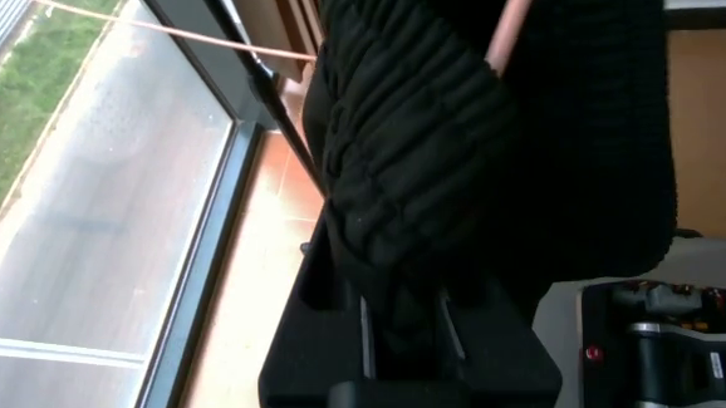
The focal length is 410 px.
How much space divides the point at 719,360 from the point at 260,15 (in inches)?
55.50

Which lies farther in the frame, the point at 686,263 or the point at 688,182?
the point at 688,182

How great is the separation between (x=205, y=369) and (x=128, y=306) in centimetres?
27.9

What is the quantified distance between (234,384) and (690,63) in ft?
5.727

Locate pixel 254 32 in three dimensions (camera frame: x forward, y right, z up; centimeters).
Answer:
(127.8, -34.4, 54.6)

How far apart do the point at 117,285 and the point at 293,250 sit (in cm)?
49.5

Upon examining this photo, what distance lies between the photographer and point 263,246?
1307 mm

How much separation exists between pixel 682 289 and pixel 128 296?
1.339 metres

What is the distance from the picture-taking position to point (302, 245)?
125.4 cm

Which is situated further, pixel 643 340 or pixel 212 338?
pixel 212 338

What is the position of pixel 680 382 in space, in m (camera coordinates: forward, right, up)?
(0.804, 0.622, -0.350)

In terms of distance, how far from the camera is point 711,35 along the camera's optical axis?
4.467ft

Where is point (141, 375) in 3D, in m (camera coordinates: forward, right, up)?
(1.105, -0.613, -0.476)

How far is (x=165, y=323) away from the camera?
1164mm

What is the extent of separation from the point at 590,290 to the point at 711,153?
707 mm

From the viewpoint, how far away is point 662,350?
832 millimetres

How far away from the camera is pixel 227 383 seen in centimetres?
114.1

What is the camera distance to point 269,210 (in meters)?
1.365

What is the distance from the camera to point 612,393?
0.818 meters

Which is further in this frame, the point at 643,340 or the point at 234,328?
the point at 234,328

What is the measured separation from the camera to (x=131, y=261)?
108.9cm
